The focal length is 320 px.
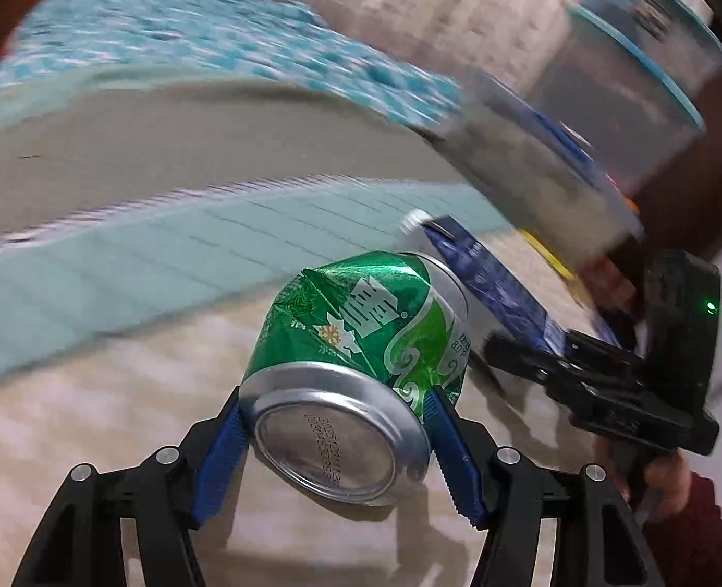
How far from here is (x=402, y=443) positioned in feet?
0.286

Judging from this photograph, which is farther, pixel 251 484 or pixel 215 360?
pixel 215 360

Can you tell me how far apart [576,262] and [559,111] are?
1.042ft

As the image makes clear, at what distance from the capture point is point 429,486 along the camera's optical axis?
0.131 meters

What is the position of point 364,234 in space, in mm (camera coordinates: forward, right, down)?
(234, 3, -44)

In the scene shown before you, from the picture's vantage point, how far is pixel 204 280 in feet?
0.478

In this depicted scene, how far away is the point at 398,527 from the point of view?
0.112 meters

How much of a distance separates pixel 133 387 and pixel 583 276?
54.79 inches

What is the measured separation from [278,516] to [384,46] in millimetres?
1649

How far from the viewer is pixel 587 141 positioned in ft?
1.562

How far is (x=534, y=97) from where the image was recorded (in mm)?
508

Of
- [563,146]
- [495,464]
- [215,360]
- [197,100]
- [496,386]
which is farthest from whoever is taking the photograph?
[563,146]

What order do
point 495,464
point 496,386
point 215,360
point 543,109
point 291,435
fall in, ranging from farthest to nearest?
point 543,109
point 496,386
point 215,360
point 291,435
point 495,464

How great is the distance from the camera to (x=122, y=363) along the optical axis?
0.101 m

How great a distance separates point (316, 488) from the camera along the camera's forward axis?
0.338ft

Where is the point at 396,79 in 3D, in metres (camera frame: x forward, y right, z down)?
(0.725, 0.105, -0.584)

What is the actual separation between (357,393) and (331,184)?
0.706 ft

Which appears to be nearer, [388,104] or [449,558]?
[449,558]

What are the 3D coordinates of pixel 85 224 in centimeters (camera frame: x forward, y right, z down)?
(12.8, -15.4, -4.3)

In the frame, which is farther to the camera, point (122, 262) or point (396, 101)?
point (396, 101)

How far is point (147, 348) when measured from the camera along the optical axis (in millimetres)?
111

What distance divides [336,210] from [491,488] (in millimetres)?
213

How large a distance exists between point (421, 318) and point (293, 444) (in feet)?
0.207
